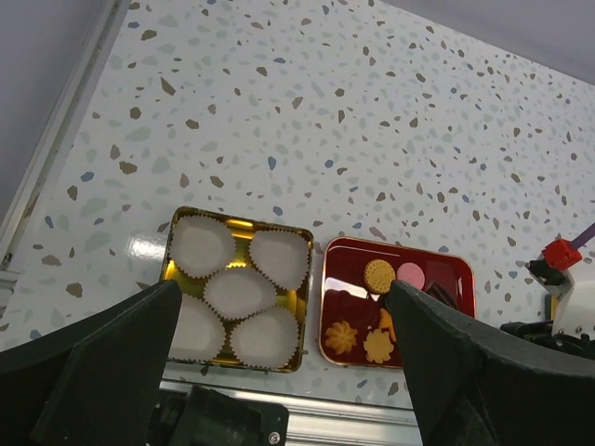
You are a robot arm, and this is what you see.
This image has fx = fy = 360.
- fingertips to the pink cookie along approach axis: 21.8 centimetres
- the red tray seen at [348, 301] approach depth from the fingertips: 17.1 centimetres
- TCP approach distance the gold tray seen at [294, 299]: 14.9 centimetres
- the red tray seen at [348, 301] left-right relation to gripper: right
